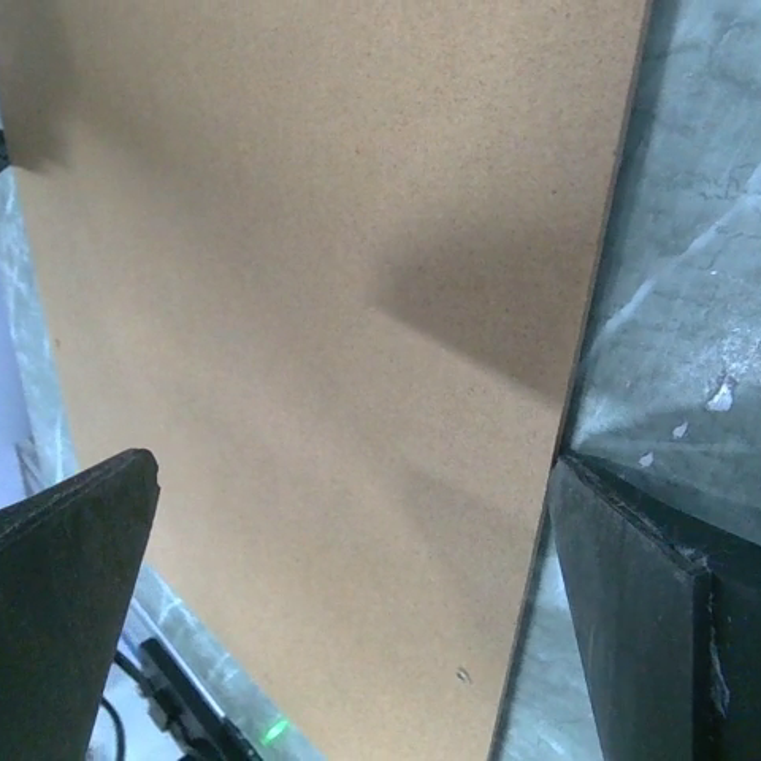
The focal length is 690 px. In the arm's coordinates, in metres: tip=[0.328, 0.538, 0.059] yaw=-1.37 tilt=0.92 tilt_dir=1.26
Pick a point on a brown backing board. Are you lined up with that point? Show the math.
Brown backing board: at (317, 170)
Where the gripper would land if lowered vertically: (463, 410)
Gap right in the image ≈ -0.052 m
Gap up in the image ≈ 0.051 m
Image right, in the arm's axes = (cos(yaw), sin(yaw)) = (cos(-1.37), sin(-1.37)) = (0.199, -0.980)
Image up, in the arm's axes = (-sin(yaw), cos(yaw)) = (0.980, 0.199)
Move = gap right × image right + gap up × image up = -0.052 × (0.199, -0.980) + 0.051 × (0.980, 0.199) = (0.040, 0.061) m
Target = tip + move = (0.328, 0.538) + (0.040, 0.061) = (0.368, 0.599) m
Distance to move = √(0.040² + 0.061²) = 0.073 m
Lined up (within 0.02 m)? 0.073 ≥ 0.02, so no
